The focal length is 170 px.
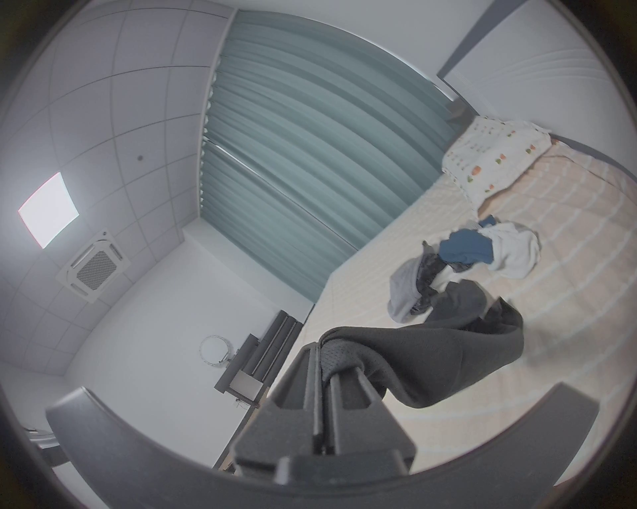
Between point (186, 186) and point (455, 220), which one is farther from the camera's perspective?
point (186, 186)

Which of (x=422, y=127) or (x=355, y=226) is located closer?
(x=422, y=127)

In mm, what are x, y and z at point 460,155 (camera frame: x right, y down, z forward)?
(738, -513, 648)

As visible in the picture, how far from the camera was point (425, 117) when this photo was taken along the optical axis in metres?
0.973

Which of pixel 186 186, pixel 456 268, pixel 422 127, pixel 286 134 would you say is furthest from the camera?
pixel 186 186

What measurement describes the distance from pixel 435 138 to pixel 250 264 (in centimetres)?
316.5

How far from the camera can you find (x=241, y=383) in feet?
6.990

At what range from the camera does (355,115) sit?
1167mm

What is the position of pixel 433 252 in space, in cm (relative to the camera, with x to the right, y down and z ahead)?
(41.8, -1.0, 54.9)

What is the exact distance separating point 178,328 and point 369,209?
3351mm

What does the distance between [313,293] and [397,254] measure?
2300 millimetres

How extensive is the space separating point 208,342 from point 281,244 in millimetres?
2074

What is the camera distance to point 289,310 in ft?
9.810

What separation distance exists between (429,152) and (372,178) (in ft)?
1.805

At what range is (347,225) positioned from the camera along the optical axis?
188.0cm

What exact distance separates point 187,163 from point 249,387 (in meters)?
3.473

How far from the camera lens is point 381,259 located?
107.6 centimetres

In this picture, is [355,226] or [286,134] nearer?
[286,134]

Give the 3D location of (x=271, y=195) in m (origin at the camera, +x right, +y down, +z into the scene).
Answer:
(-0.566, -0.738, 2.023)

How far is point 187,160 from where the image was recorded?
185.6 cm

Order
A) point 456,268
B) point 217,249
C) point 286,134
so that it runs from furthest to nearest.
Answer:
point 217,249 > point 286,134 > point 456,268

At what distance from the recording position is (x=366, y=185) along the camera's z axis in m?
1.527

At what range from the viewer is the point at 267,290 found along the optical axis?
9.740 ft
